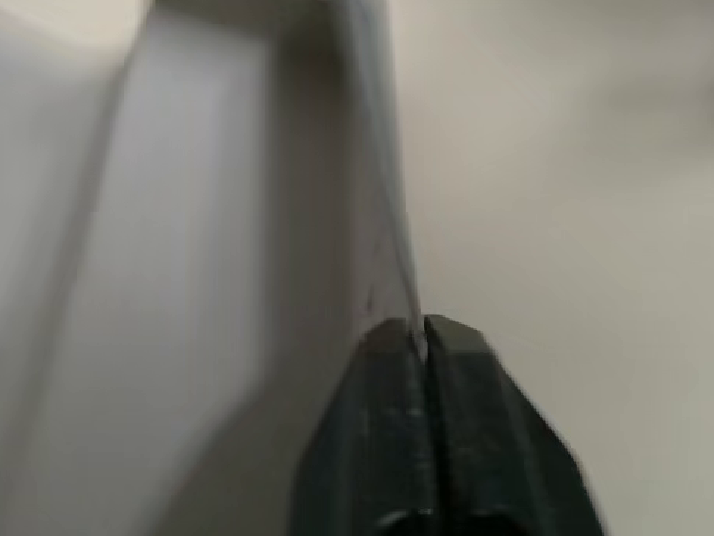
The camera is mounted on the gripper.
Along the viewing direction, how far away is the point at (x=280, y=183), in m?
around 0.134 m
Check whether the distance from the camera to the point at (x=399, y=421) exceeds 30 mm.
yes
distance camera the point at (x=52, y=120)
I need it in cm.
around 15.0 cm
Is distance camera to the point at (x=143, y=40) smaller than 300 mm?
yes
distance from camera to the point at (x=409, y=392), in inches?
around 2.7 in
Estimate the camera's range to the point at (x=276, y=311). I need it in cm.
around 11.4 cm
